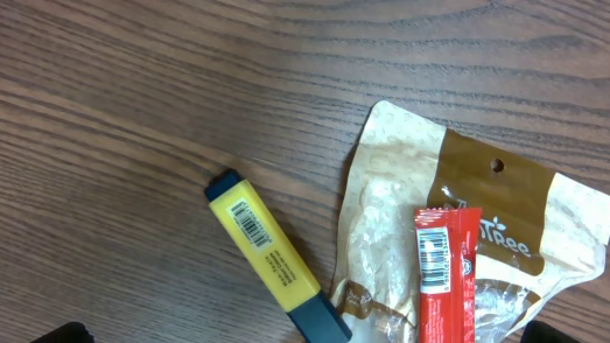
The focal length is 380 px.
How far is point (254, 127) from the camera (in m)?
0.21
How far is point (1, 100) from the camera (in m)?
0.20
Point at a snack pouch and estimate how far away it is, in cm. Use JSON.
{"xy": [422, 167], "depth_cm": 20.3}
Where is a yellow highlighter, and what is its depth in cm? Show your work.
Pixel: (238, 208)
Endpoints: (259, 275), (295, 251)
Span in the image = √((295 - 259)² + (275 - 251)²) = 43 px
Actual span ≈ 2.4 cm
Depth = focal length × actual span / span in the image = 380 × 2.4 / 43 = 21.2 cm
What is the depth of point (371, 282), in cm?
20.4
